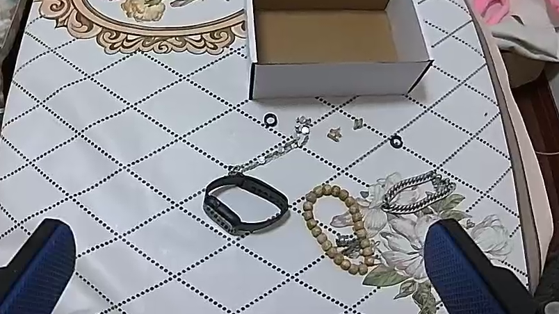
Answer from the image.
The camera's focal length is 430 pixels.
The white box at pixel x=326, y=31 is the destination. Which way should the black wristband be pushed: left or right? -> right
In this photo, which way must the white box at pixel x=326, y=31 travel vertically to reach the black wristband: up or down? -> down
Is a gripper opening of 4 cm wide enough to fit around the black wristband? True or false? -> false
